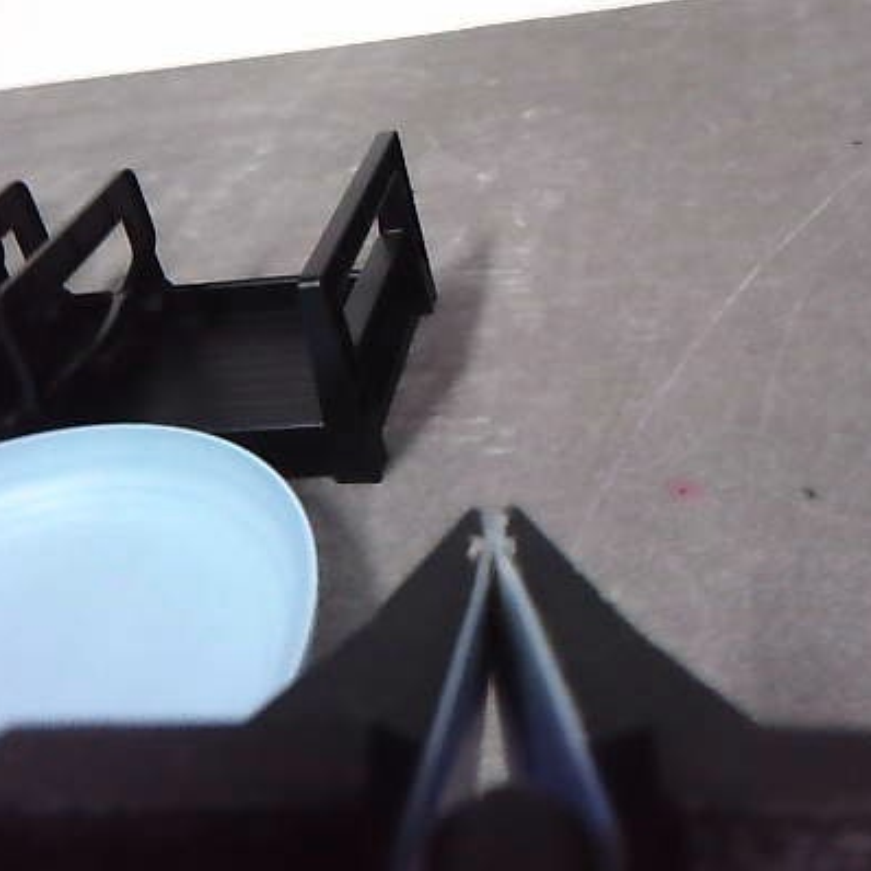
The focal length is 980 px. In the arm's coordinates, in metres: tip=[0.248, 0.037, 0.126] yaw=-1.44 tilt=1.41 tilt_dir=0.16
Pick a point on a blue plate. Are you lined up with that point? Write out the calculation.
Blue plate: pixel (20, 596)
Going straight down, the gripper lands: below the picture
Gap right in the picture: about -0.168 m
Gap up in the picture: about 0.129 m
Picture right, in the arm's axes = (cos(yaw), sin(yaw)) = (cos(-1.44), sin(-1.44)) = (0.130, -0.991)
Picture up, in the arm's axes = (-sin(yaw), cos(yaw)) = (0.991, 0.130)
Move = gap right * picture right + gap up * picture up = -0.168 * (0.130, -0.991) + 0.129 * (0.991, 0.130) = (0.106, 0.183) m
Goal = tip + move = (0.248, 0.037) + (0.106, 0.183) = (0.354, 0.220) m
Length of the move = sqrt(0.106^2 + 0.183^2) = 0.211 m
Lined up (within 0.02 m)? 0.211 >= 0.02, so no
